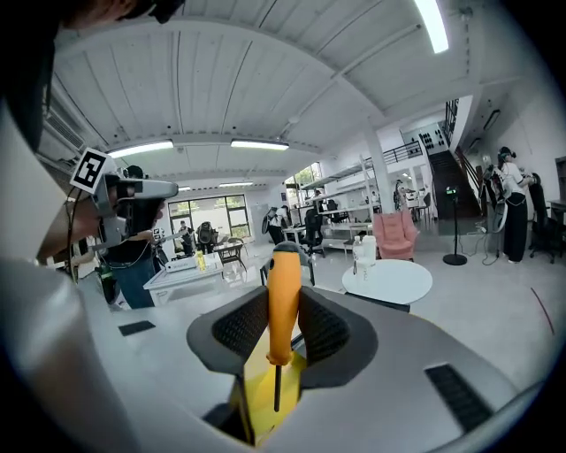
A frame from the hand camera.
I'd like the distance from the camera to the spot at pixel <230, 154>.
Roughly 3.217 m from the viewpoint.
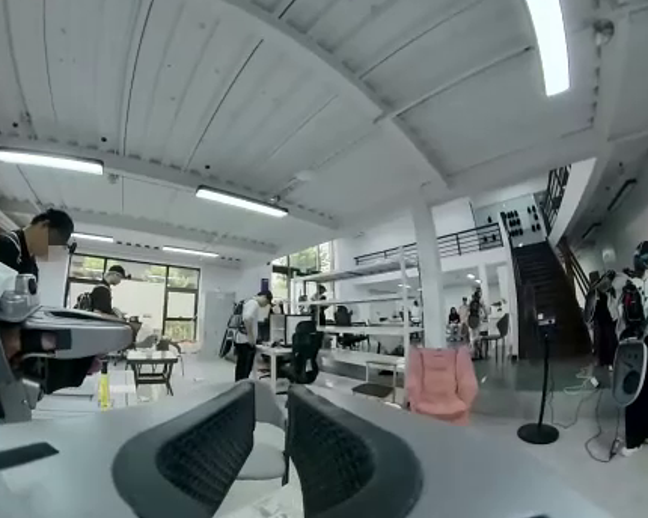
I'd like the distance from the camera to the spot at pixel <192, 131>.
Roughly 1.848 m from the viewpoint.
